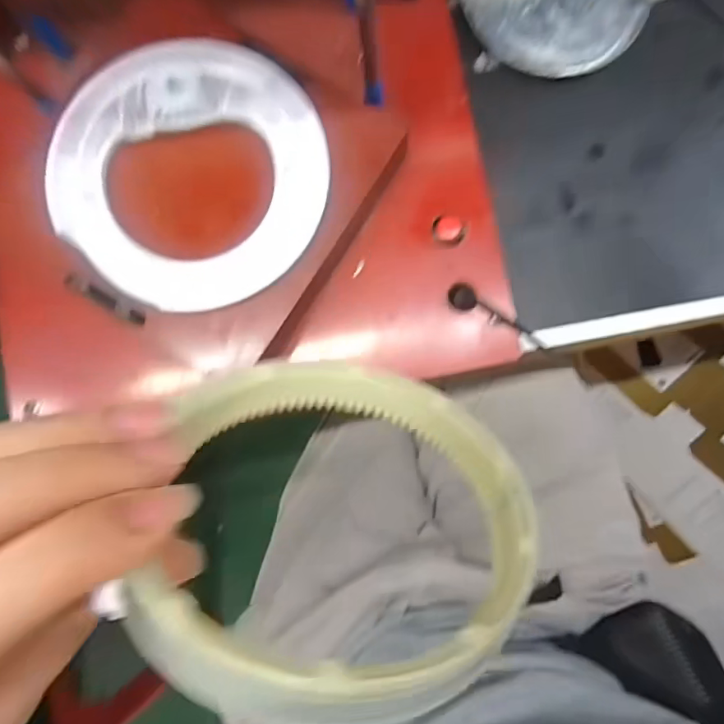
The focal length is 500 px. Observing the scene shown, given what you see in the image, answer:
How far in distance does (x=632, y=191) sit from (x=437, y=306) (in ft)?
0.554

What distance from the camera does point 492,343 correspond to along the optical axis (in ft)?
0.916

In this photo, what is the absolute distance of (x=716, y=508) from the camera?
2.283 ft

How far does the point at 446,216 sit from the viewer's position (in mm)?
280

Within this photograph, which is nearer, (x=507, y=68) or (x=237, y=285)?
(x=237, y=285)

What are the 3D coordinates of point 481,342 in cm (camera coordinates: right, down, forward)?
(7.0, -1.2, 27.9)

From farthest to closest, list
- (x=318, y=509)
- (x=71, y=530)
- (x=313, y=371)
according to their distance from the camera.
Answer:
(x=318, y=509) → (x=313, y=371) → (x=71, y=530)

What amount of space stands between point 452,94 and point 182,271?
0.183 metres

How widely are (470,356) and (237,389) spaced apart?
14.0 cm

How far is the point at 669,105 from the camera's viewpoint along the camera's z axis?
0.314m

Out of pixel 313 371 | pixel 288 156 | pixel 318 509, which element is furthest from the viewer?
pixel 318 509

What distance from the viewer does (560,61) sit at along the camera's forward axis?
0.321 metres

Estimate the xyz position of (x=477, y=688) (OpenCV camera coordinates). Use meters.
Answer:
(0.078, 0.214, 0.333)

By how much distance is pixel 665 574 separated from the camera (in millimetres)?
700

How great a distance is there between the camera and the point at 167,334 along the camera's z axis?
10.34 inches

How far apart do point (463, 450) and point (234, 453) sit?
98.1 centimetres

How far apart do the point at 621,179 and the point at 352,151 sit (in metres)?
0.193

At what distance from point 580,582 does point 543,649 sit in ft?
0.201

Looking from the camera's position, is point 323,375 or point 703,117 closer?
point 323,375

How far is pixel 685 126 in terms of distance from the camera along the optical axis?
314mm

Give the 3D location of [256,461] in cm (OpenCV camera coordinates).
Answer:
(-21.7, 21.1, 113.1)

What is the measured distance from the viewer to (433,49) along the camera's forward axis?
0.285m

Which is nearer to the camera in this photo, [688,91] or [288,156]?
[288,156]
